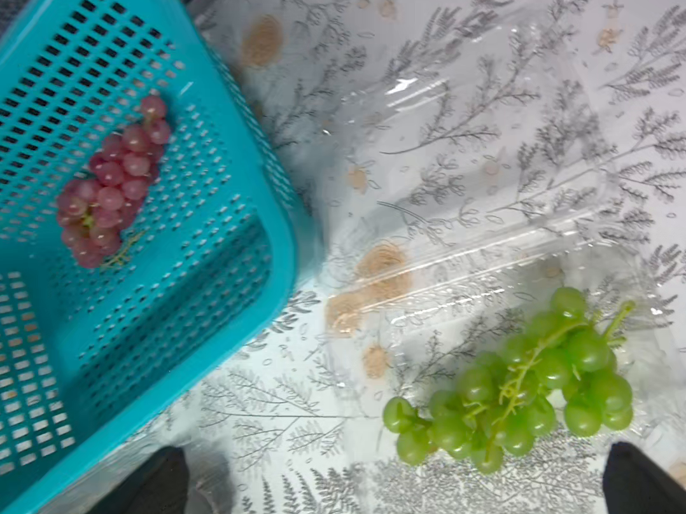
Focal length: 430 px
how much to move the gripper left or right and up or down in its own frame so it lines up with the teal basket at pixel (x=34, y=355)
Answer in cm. Left 32.3 cm; down 18.2 cm.
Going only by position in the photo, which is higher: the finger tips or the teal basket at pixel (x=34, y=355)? The teal basket at pixel (x=34, y=355).
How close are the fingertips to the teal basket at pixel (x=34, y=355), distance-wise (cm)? 43.7 cm.
